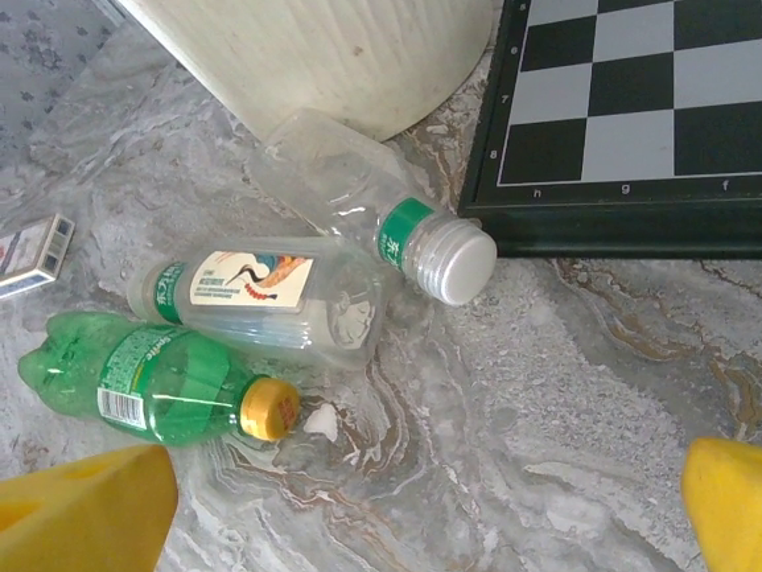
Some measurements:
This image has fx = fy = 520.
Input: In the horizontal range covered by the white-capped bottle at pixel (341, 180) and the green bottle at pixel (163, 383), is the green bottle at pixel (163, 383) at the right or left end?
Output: left
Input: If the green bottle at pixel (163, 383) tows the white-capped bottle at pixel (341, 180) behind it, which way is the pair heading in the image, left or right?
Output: left
